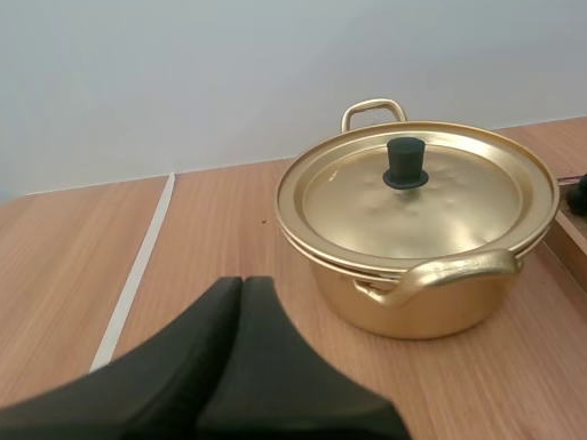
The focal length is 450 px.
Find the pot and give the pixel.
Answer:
[419, 296]

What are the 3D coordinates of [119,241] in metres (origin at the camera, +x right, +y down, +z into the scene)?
(-0.159, 0.020, 0.410)

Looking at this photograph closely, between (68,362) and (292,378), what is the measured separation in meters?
0.281

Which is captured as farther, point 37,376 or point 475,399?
point 37,376

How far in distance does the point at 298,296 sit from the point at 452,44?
11.69 inches

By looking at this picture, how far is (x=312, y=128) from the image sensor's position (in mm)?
479

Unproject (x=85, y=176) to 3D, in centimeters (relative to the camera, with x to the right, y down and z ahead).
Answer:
(-23.8, -5.0, 50.8)

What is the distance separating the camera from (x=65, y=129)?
474 mm

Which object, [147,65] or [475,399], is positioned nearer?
[475,399]

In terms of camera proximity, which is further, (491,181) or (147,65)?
(147,65)

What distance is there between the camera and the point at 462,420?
0.745 feet

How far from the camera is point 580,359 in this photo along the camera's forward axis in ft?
0.797

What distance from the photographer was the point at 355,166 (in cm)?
31.2

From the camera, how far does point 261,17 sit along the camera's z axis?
410mm

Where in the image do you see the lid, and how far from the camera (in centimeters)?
(417, 201), 25.9 centimeters

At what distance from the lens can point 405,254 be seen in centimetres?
23.3

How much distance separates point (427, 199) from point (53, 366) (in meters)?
0.263

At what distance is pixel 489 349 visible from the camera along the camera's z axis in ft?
0.847

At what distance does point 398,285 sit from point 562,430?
0.106 m
